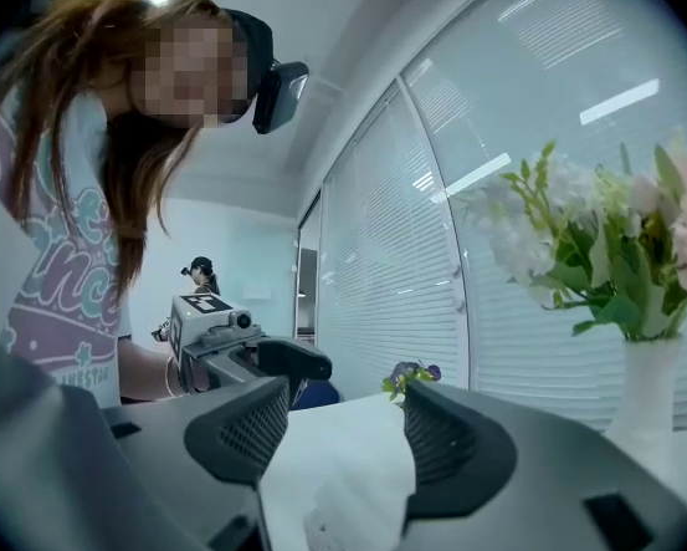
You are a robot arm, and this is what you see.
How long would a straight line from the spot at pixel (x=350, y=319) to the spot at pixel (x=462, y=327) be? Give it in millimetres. Close to 611 mm.
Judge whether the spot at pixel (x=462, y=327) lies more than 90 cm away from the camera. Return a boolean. False
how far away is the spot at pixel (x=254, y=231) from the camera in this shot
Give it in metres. I'd say 2.180 m.
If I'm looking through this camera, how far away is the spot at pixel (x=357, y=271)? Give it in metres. Around 0.975 m.
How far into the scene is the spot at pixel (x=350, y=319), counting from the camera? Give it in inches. Estimated at 37.7 in.
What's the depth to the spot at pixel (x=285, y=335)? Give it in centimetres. 202.8 cm.
